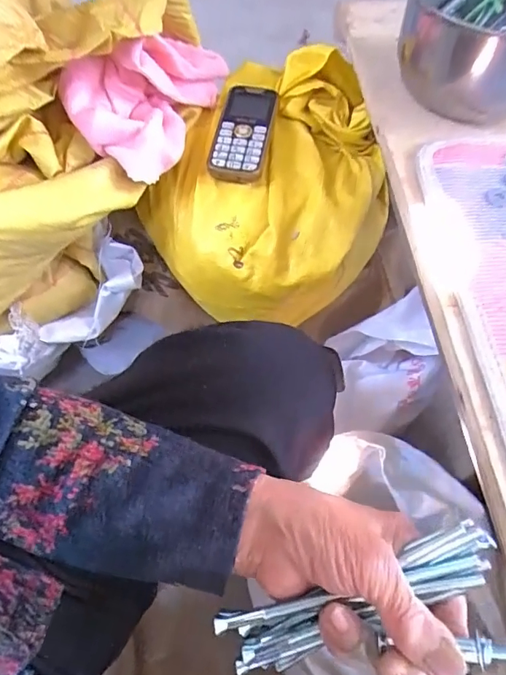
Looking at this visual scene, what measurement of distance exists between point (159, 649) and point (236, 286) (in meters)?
0.535

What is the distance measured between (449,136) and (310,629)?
43.2 centimetres

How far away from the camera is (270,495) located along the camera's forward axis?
27.4 cm

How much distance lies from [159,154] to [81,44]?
11.5 centimetres

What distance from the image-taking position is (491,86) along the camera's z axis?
45.8cm

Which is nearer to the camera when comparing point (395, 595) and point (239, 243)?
point (395, 595)

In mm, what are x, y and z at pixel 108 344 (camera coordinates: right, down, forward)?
(-241, 12, 798)

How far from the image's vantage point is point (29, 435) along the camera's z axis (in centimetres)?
30.2

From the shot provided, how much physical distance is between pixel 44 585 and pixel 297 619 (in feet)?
0.563

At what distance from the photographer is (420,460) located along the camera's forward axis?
532 millimetres

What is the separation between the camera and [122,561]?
306 mm

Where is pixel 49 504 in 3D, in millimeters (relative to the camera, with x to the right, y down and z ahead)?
(-125, 103, 294)

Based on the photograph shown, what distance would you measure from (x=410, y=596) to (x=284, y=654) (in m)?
0.086

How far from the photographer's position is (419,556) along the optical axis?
10.07 inches

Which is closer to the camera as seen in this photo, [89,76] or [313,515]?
[313,515]

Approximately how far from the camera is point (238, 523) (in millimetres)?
272

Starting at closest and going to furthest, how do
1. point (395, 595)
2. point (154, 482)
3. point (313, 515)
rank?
point (395, 595) < point (313, 515) < point (154, 482)

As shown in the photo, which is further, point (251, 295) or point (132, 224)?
point (132, 224)

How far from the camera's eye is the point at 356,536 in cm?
25.0

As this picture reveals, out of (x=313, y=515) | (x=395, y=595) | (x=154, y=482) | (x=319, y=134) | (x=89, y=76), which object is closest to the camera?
(x=395, y=595)

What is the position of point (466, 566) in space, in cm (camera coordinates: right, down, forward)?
(11.2, 12.0, 25.1)

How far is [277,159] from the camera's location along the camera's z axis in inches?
21.52

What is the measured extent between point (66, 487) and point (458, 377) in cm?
26.9
